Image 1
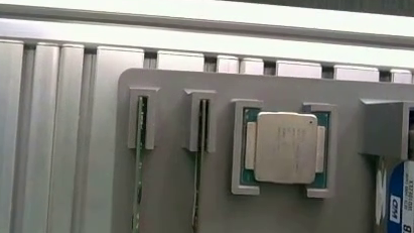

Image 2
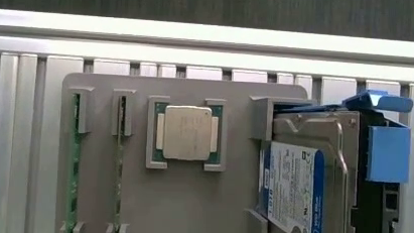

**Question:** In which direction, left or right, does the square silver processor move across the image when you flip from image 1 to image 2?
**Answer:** Left

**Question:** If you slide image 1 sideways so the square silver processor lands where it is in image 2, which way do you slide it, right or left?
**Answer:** Left

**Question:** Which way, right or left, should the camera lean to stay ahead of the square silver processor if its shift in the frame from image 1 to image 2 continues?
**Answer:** Left

